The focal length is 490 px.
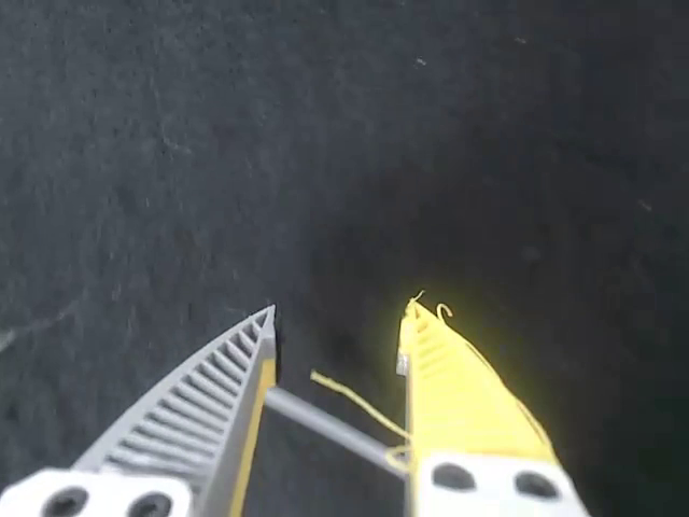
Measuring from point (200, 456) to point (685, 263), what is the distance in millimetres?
126

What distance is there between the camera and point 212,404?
0.310 feet

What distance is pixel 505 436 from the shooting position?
87 mm

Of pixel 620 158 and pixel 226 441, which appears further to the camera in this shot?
pixel 620 158

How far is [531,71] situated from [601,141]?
0.026 meters

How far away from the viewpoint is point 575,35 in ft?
0.418

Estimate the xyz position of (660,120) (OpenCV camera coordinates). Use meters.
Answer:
(0.084, -0.034, 0.126)

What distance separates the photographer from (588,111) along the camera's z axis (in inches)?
5.04

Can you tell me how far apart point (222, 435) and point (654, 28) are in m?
0.141

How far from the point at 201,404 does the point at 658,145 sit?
4.99 inches

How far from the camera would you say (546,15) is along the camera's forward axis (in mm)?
128

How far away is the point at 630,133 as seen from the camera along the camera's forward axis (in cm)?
12.7

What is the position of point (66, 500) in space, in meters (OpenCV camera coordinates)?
(-0.037, 0.035, 0.069)

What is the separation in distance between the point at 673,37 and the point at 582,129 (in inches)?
1.25

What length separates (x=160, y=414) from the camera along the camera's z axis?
90mm

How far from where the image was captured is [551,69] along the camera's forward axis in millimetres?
129

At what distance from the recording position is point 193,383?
0.100 m

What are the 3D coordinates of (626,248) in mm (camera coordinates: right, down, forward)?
(77, -1, 129)

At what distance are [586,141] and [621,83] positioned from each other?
0.66 inches
